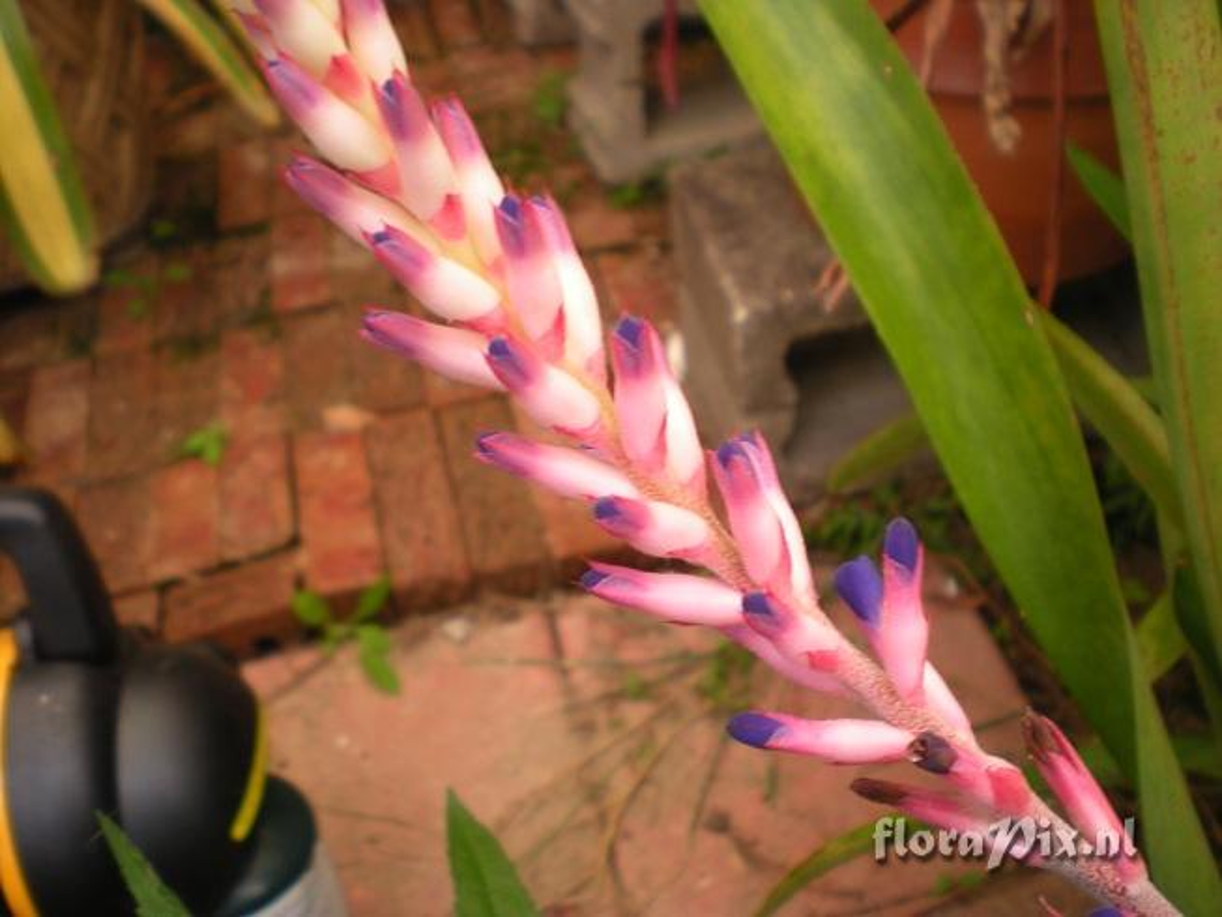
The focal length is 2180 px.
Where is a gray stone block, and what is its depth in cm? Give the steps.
Location: (771, 320)
Endpoints: (708, 160), (820, 485)
Apparent size = √((820 − 708)² + (485 − 160)²) = 344 px
Real size ≈ 29.0 cm
Depth = focal length × real size ÷ apparent size = 2180 × 29.0 ÷ 344 = 183.8 cm
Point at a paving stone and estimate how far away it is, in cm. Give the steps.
Location: (416, 509)
Endpoints: (397, 414), (435, 603)
Apparent size = √((435 − 397)² + (603 − 414)²) = 193 px
Real size ≈ 16.9 cm
Depth = focal length × real size ÷ apparent size = 2180 × 16.9 ÷ 193 = 190.9 cm
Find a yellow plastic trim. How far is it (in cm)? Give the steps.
Location: (253, 783)
Endpoints: (240, 843), (262, 708)
Apparent size = √((262 − 240)² + (843 − 708)²) = 137 px
Real size ≈ 8.1 cm
Depth = focal length × real size ÷ apparent size = 2180 × 8.1 ÷ 137 = 128.9 cm
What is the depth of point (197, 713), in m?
1.27
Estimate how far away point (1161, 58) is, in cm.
106.7
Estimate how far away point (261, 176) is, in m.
2.40
